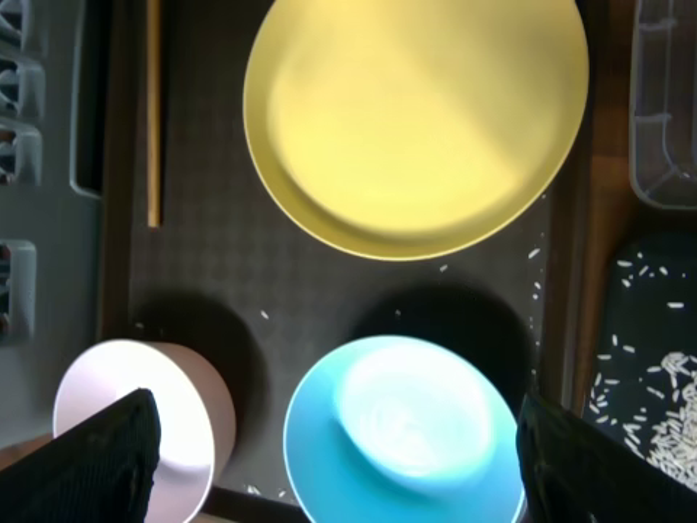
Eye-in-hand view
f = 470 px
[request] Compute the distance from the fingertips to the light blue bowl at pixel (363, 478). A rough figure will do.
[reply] around 0.20 metres
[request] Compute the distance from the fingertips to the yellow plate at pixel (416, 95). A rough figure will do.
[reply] around 0.22 metres
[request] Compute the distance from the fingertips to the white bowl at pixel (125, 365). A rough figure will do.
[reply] around 0.25 metres
